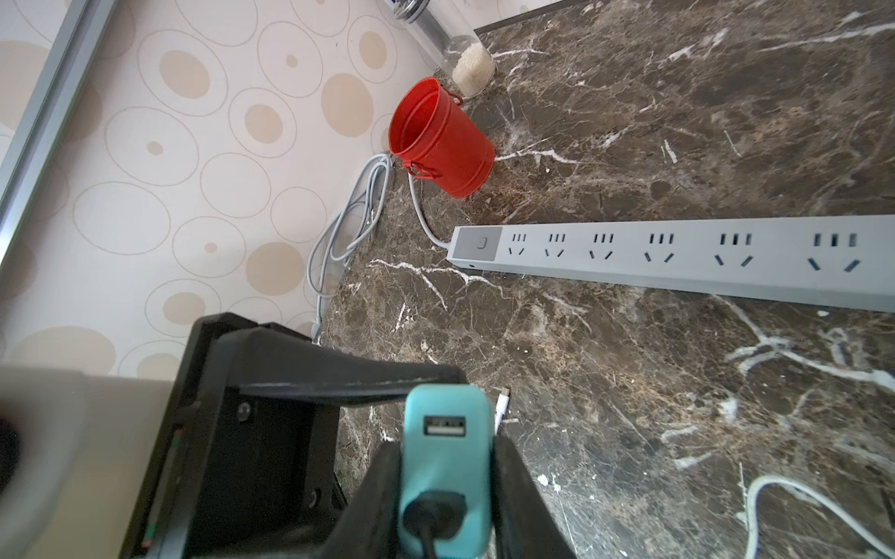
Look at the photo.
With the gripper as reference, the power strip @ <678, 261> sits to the right.
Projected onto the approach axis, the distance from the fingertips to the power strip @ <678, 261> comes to 14.7 centimetres.
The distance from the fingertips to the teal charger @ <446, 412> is 1.5 centimetres.
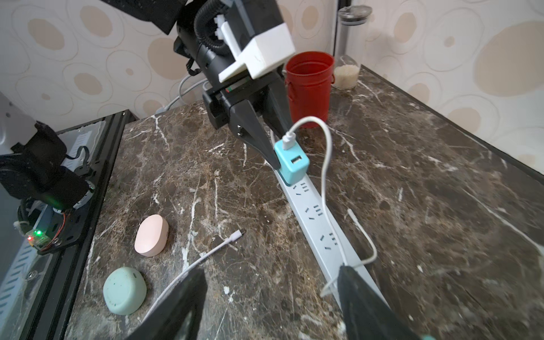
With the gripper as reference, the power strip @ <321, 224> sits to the right.
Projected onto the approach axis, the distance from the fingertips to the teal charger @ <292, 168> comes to 11.9 centimetres.
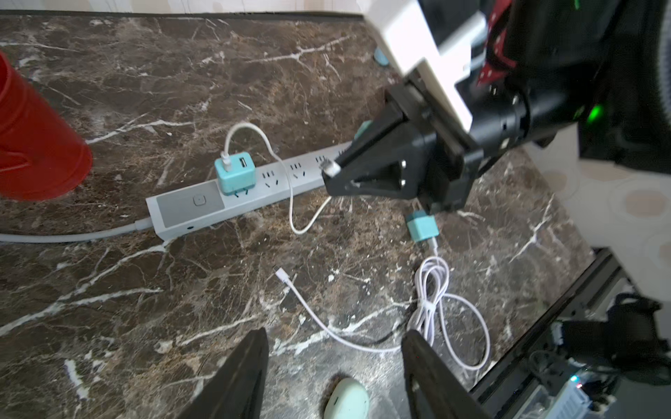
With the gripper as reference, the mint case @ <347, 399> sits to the right.
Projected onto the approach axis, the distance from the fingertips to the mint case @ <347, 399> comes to 8.4 centimetres.
